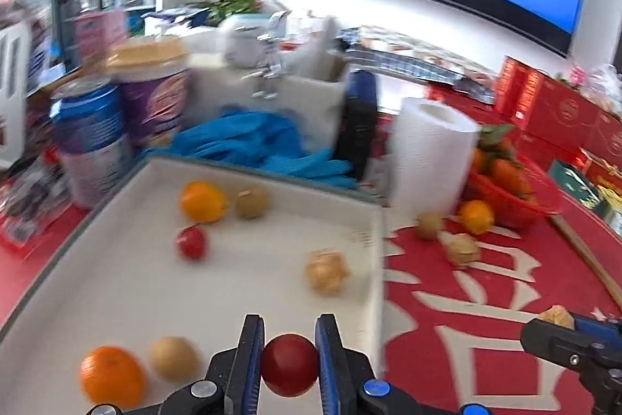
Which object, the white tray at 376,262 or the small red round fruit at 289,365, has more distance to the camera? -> white tray
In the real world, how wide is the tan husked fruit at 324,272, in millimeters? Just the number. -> 29
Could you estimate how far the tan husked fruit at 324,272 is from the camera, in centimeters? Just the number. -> 21.1
